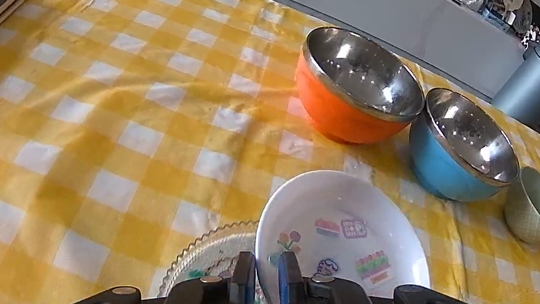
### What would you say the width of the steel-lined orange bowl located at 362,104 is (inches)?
4.2 inches

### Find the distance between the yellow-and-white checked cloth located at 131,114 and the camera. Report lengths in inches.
11.7 inches

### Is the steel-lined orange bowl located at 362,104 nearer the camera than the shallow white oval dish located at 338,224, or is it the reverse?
the shallow white oval dish

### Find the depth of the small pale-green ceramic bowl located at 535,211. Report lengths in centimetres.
33.7 centimetres

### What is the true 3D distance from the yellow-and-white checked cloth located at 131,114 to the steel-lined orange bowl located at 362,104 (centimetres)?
17.7 centimetres

